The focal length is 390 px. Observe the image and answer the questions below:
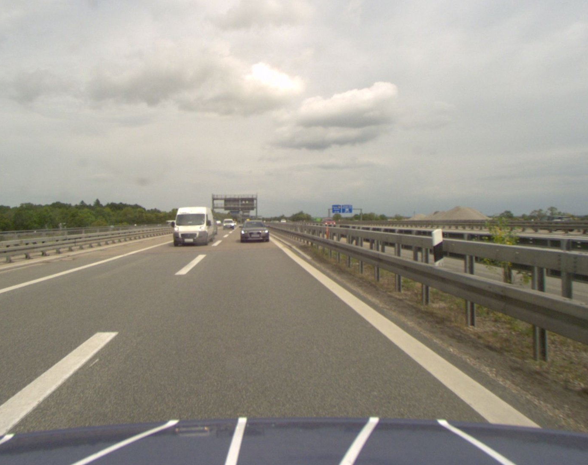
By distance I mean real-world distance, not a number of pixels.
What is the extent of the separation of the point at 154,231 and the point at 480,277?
30.9 meters

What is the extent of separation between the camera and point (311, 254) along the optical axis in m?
15.9

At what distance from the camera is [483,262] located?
16.6 ft

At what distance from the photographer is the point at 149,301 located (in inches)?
308

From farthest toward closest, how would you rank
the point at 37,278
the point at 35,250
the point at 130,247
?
the point at 130,247 → the point at 35,250 → the point at 37,278

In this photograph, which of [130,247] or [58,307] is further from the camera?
[130,247]

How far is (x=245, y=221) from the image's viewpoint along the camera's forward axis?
29325 millimetres

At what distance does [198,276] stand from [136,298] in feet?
10.4

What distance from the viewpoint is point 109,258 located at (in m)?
16.7

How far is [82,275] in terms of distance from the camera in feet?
37.6

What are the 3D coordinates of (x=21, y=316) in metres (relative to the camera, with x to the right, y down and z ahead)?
(-4.98, 1.53, 6.50)

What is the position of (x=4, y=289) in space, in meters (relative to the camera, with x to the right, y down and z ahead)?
(-7.41, 1.47, 9.04)

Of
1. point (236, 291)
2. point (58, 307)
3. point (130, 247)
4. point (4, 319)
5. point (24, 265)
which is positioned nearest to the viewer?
point (4, 319)

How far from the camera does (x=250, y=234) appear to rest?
27022 mm

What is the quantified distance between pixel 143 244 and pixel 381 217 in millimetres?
44044

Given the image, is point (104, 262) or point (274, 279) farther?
point (104, 262)

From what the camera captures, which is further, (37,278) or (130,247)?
(130,247)

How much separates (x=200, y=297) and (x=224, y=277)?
2.90 meters

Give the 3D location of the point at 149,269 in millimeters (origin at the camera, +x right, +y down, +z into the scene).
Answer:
(-5110, 1279, 13028)

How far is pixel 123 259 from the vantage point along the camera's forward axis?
53.7 ft

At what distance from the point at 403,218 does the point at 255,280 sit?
47.5 m

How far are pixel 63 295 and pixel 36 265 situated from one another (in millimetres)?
7315

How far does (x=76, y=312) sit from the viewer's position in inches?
268
